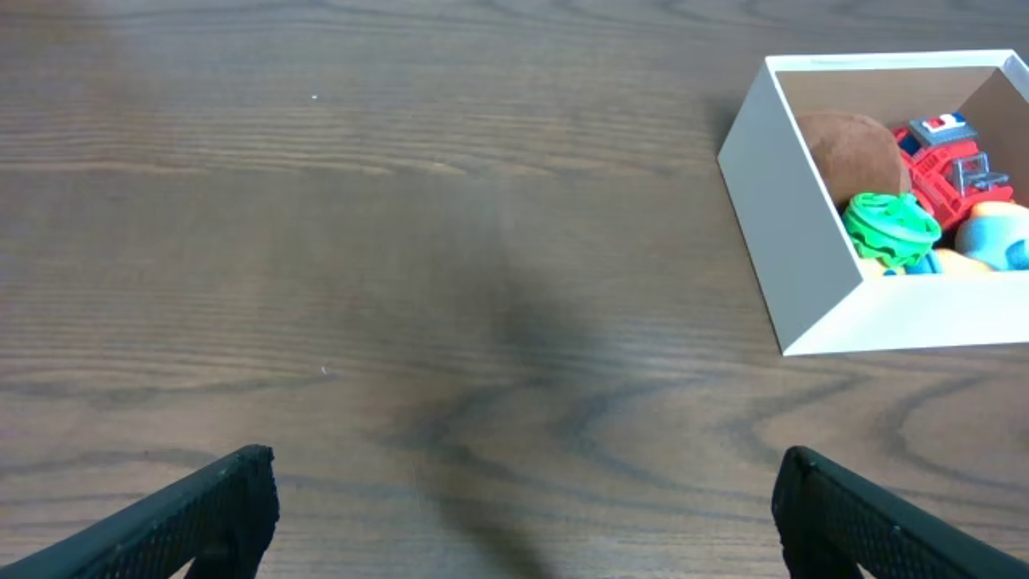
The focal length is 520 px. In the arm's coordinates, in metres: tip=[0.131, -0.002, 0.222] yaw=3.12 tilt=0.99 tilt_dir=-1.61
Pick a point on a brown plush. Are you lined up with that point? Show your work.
Brown plush: pixel (856, 151)
Going straight down, the gripper lands at: (507, 558)
Gap right in the image ~ 0.225 m
Gap up in the image ~ 0.234 m
Image right, in the arm's axes = (cos(yaw), sin(yaw)) = (cos(3.12), sin(3.12)) = (-1.000, 0.022)
Image up, in the arm's axes = (-sin(yaw), cos(yaw)) = (-0.022, -1.000)
Move = gap right * image right + gap up * image up = 0.225 * (-1.000, 0.022) + 0.234 * (-0.022, -1.000) = (-0.230, -0.229) m
Target = tip + move = (0.131, -0.002) + (-0.230, -0.229) = (-0.099, -0.231) m
Length of the move = sqrt((-0.230)**2 + (-0.229)**2) = 0.325 m
Lined up (within 0.02 m)? 0.325 >= 0.02, so no
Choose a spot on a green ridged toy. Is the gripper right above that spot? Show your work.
Green ridged toy: pixel (894, 232)
Going straight down, the gripper lands at: (507, 558)
Gap right in the image ~ 0.224 m
Gap up in the image ~ 0.166 m
Image right, in the arm's axes = (cos(yaw), sin(yaw)) = (cos(3.12), sin(3.12)) = (-1.000, 0.022)
Image up, in the arm's axes = (-sin(yaw), cos(yaw)) = (-0.022, -1.000)
Move = gap right * image right + gap up * image up = 0.224 * (-1.000, 0.022) + 0.166 * (-0.022, -1.000) = (-0.228, -0.161) m
Target = tip + move = (0.131, -0.002) + (-0.228, -0.161) = (-0.097, -0.163) m
Length of the move = sqrt((-0.228)**2 + (-0.161)**2) = 0.279 m
Lined up (within 0.02 m)? 0.279 >= 0.02, so no
